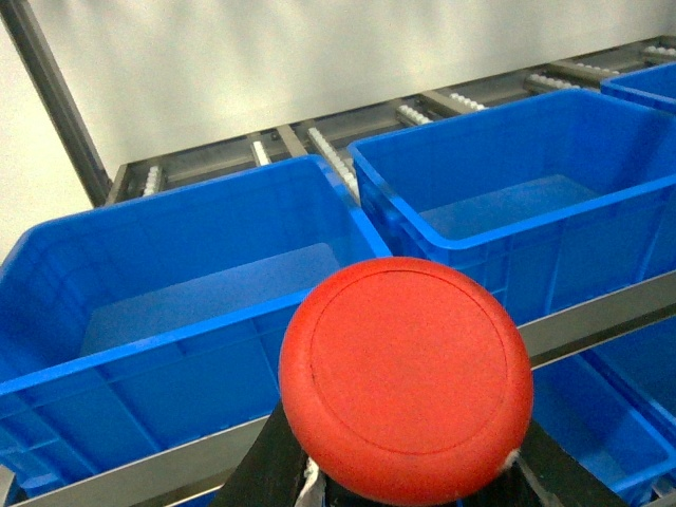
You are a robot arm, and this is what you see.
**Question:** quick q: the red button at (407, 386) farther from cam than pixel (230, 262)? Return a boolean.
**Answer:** false

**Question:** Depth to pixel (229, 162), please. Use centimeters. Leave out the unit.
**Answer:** 120.3

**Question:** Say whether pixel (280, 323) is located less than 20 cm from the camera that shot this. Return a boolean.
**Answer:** false

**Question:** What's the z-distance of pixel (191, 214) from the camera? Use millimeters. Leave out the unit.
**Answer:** 626

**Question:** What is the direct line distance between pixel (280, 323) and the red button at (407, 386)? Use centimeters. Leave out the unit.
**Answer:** 33.0

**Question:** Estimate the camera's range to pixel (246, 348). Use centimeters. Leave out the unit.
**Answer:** 38.8

